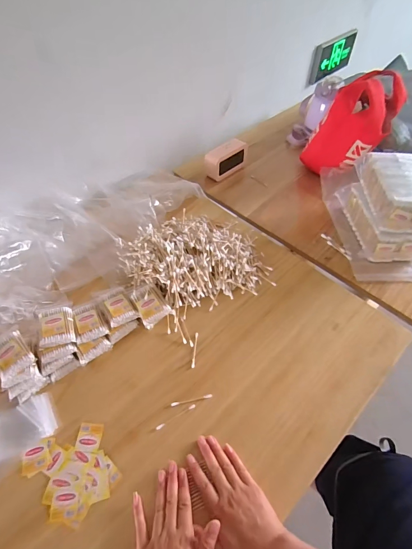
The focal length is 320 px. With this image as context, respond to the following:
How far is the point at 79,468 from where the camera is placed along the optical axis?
0.503 meters

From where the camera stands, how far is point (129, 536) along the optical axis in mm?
451

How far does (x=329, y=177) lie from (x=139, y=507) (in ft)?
3.068

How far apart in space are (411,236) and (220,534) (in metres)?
0.677

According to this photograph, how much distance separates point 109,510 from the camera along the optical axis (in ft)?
1.545

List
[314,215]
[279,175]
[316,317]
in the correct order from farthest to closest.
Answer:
1. [279,175]
2. [314,215]
3. [316,317]

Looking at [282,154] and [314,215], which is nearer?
[314,215]

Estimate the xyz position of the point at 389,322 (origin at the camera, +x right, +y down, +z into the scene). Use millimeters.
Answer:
(368, 97, 651)

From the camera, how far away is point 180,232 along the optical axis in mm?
716

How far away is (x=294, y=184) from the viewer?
0.967 m

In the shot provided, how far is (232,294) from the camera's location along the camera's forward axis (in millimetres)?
694

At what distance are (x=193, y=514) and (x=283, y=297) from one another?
1.380 feet

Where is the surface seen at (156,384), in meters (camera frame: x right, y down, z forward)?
(-0.090, 0.199, 0.580)

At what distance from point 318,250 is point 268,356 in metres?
0.321

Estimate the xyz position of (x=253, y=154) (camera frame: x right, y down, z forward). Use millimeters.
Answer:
(153, -392, 1054)

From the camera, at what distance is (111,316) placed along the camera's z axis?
613 mm

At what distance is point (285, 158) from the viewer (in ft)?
3.457

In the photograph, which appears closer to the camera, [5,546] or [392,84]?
[5,546]

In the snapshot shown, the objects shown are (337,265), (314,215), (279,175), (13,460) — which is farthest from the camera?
(279,175)

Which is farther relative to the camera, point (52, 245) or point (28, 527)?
point (52, 245)

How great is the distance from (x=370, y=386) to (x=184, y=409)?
324 millimetres

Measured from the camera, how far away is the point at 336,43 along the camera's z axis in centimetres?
149.9

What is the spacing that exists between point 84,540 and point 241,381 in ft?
1.060
